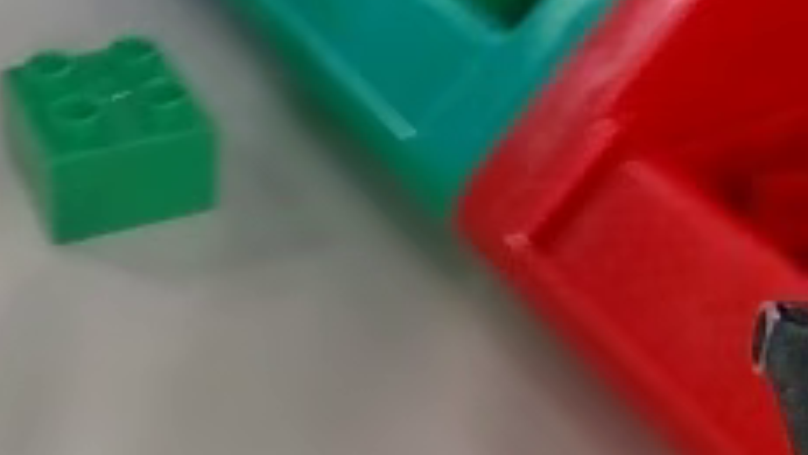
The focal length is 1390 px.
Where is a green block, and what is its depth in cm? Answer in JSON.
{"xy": [113, 141], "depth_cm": 24.6}
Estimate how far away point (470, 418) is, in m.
0.222
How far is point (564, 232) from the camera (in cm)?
21.2
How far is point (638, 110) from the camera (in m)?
0.210
